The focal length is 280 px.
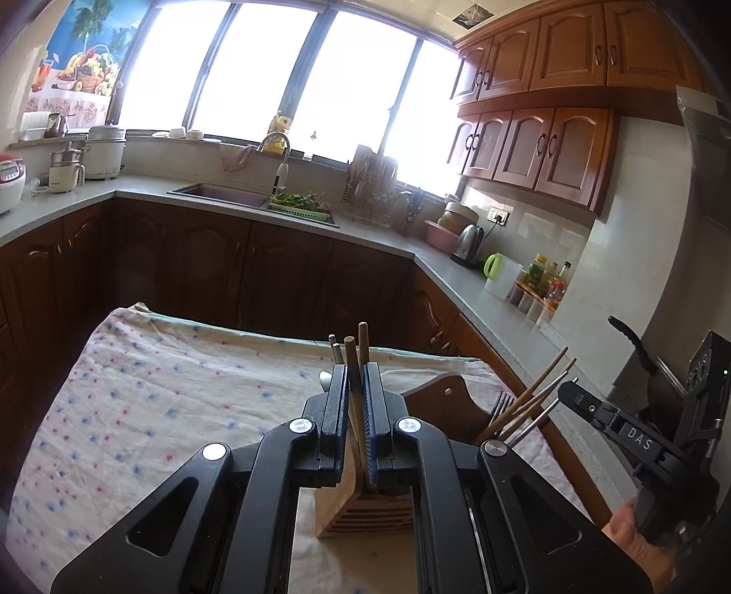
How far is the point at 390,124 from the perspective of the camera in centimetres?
158.9

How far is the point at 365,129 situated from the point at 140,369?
5.927 ft

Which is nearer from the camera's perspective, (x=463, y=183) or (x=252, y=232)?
(x=252, y=232)

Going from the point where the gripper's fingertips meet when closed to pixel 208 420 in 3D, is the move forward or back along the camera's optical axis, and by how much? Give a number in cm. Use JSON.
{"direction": "forward", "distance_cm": 15.3}

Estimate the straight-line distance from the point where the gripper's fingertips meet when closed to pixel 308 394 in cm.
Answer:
27.6

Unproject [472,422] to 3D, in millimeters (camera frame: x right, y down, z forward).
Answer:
(109, 111, 221)

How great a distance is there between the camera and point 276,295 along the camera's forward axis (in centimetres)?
123.2

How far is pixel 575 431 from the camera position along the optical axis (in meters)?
0.367

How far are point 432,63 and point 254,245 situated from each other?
1.760 meters

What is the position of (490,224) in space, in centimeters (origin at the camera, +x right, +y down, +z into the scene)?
(84.2, -45.8, 152.3)

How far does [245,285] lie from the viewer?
118.5 cm

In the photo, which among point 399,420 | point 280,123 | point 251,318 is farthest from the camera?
point 280,123

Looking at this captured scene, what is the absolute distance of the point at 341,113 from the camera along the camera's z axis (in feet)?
5.013

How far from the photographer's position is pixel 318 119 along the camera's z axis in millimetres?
1521

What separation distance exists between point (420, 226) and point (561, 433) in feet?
4.649

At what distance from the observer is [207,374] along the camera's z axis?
346mm

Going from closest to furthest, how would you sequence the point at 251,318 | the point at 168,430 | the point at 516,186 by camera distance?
1. the point at 168,430
2. the point at 516,186
3. the point at 251,318

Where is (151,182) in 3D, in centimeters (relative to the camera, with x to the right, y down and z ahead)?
(-106.7, -63.0, 113.2)

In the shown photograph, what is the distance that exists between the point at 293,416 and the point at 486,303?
2.613 ft

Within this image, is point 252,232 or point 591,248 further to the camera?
point 252,232

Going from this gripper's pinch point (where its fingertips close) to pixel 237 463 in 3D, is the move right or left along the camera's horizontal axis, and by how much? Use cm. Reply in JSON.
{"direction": "left", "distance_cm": 3.1}

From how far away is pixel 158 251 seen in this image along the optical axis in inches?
40.69

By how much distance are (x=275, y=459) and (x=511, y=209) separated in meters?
1.693

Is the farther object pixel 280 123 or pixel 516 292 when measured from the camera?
pixel 280 123

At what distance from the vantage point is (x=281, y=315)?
1282 millimetres

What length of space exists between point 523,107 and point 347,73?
1.132 m

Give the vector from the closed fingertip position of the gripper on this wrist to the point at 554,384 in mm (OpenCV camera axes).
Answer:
(173, 37, 56)
